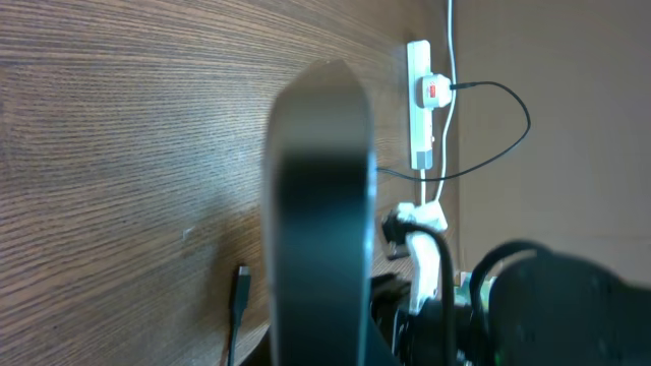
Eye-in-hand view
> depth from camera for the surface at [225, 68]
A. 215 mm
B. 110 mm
A
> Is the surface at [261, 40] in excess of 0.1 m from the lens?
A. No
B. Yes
B
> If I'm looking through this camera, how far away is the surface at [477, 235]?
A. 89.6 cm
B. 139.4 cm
A
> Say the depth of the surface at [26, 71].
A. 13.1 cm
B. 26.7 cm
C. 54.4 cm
A
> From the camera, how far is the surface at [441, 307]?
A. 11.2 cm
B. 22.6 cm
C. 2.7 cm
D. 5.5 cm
B
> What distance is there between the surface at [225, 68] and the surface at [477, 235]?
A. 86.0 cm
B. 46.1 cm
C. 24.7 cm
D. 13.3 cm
A
